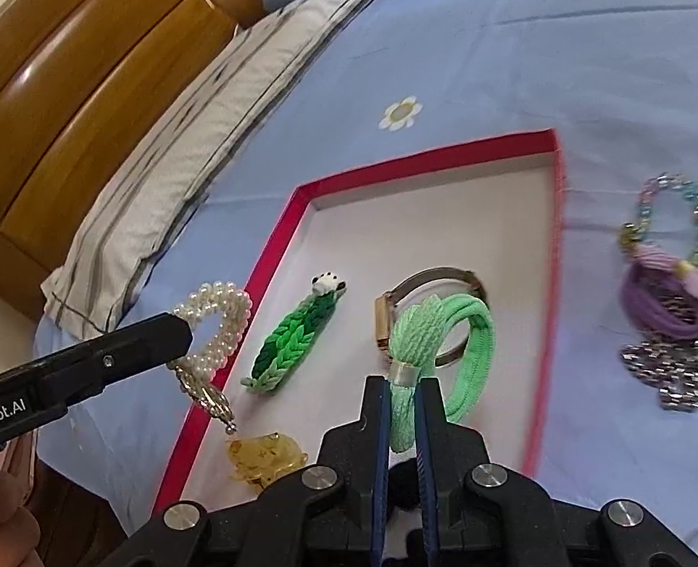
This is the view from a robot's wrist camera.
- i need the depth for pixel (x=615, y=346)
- 17 cm
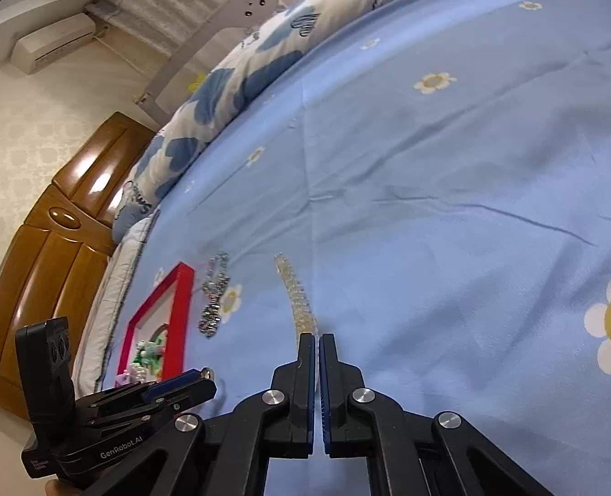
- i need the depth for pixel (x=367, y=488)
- 10 cm
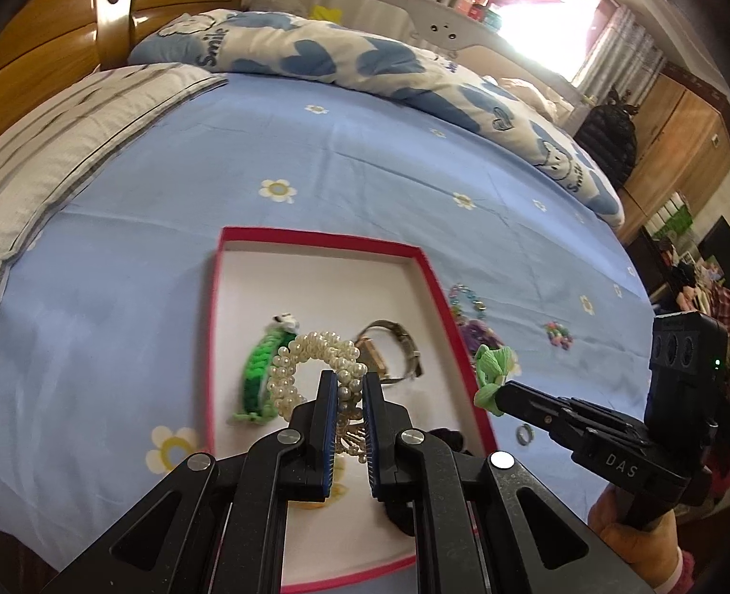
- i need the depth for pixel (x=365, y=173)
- 42 cm
